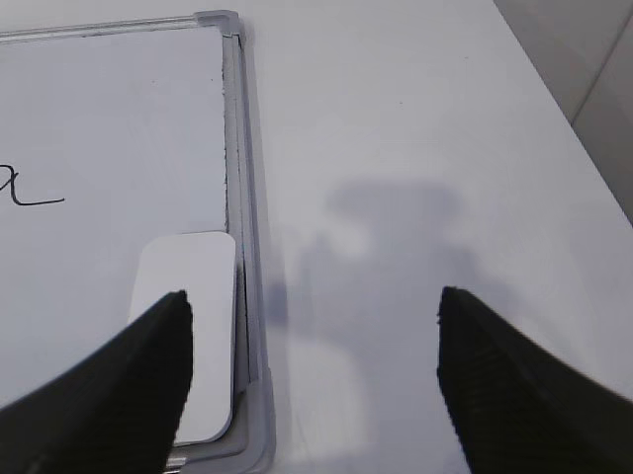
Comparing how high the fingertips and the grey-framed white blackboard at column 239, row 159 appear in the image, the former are lower.
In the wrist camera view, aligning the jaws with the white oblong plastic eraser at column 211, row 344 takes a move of 0.055 meters left and 0.101 meters down.
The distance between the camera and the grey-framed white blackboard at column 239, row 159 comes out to 0.401 meters.
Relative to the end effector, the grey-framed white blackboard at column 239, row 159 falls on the left.
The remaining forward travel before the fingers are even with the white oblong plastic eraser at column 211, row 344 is 0.118 meters.
